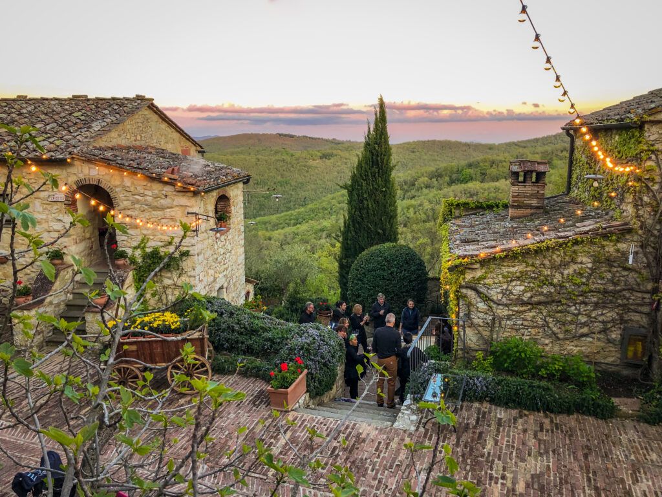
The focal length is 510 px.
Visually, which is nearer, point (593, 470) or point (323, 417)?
point (593, 470)

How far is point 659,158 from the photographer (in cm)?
868

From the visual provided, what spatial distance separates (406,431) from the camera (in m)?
7.84

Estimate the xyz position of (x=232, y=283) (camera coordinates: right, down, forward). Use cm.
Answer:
(-287, 101, 1478)

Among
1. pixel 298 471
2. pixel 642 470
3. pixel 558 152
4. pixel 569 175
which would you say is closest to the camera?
pixel 298 471

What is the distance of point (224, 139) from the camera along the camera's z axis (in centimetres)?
5612

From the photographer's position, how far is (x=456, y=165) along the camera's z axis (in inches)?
1812

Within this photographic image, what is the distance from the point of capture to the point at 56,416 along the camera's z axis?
8.19 metres

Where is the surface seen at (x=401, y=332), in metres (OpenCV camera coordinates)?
(1.70, 2.03, 12.28)

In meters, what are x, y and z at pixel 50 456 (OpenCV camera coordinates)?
(-2.82, 2.09, 5.10)

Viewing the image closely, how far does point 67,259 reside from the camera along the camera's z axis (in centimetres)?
1184

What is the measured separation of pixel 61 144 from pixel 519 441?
36.3ft

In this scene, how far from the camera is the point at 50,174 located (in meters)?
3.76

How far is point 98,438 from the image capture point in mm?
3789

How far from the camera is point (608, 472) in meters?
6.70

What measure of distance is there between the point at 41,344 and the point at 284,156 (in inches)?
1604

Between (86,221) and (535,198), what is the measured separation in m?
11.2

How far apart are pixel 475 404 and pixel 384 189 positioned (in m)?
12.3

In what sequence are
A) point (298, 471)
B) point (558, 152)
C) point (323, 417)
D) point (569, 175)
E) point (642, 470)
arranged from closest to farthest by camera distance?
1. point (298, 471)
2. point (642, 470)
3. point (323, 417)
4. point (569, 175)
5. point (558, 152)

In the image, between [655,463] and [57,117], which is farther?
[57,117]

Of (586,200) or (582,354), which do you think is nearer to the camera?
(582,354)

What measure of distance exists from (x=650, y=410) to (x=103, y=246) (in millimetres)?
12844

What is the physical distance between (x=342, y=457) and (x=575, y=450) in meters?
3.31
